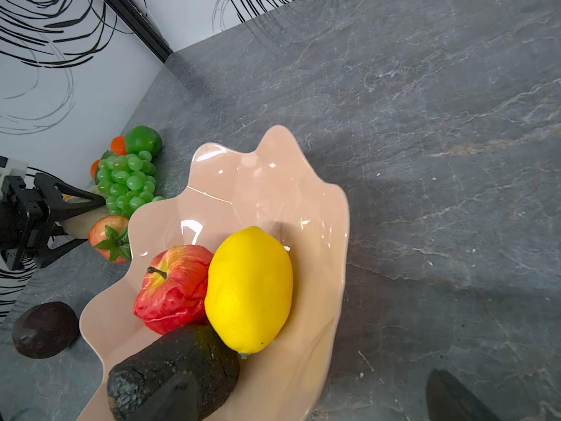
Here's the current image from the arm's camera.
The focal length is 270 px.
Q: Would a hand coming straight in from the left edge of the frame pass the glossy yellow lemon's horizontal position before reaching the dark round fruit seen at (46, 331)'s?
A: no
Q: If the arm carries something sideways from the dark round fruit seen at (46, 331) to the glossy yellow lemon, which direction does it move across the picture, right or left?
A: right
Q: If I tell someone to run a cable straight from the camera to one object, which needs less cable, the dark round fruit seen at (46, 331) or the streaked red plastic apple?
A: the streaked red plastic apple
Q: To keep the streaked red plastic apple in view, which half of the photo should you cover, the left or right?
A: right
